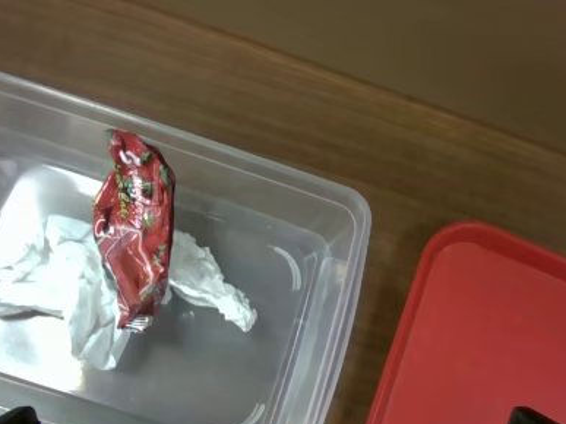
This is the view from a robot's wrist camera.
Q: Roughly how long would you say the red candy wrapper is?
A: 12.3 centimetres.
Q: Give an estimate of the distance between the crumpled white tissue at column 48, row 278 and the red candy wrapper at column 133, row 227.
A: 7.5 centimetres.
Q: Need depth of the red candy wrapper from the camera.
A: 31.3 centimetres.
Q: width of the red candy wrapper?
A: 5.4 centimetres.
Q: Tell me how far into the scene the crumpled white tissue sits, measured from the camera.
A: 33.0 centimetres.
